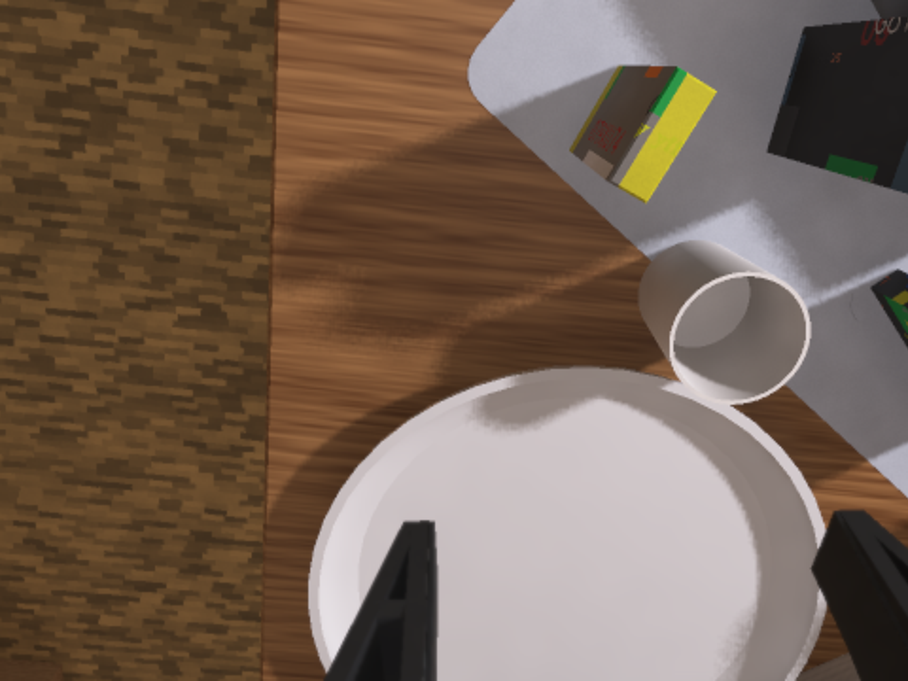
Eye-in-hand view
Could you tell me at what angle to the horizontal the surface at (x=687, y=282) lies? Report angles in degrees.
88

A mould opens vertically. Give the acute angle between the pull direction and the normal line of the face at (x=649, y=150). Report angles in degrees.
0

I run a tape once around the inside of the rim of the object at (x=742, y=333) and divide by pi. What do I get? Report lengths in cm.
4.6

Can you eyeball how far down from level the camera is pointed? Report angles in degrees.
70

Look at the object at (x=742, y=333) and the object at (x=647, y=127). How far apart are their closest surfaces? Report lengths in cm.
4.2

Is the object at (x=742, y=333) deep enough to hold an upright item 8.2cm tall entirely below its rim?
no

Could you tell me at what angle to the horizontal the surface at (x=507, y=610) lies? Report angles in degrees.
0

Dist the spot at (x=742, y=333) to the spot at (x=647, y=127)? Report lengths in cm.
12.5

